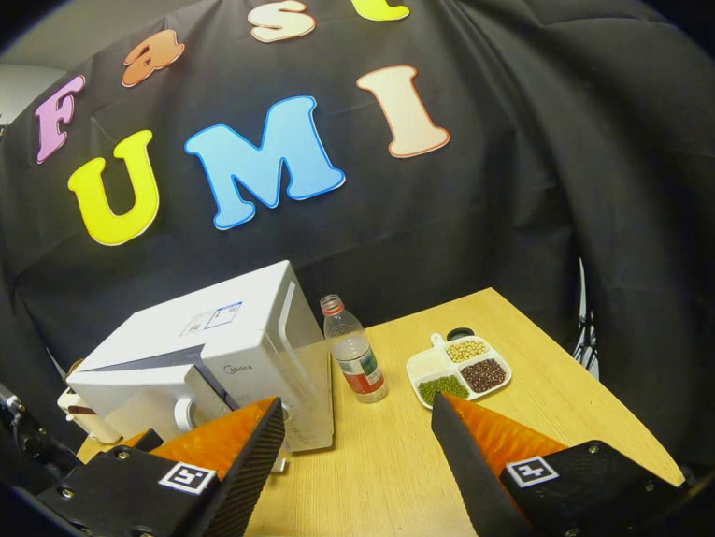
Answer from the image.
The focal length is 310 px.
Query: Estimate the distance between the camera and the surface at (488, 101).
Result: about 63.3 cm
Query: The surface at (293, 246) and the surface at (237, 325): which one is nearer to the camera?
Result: the surface at (237, 325)
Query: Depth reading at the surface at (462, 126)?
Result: about 66.1 cm
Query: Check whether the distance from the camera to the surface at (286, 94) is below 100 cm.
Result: yes
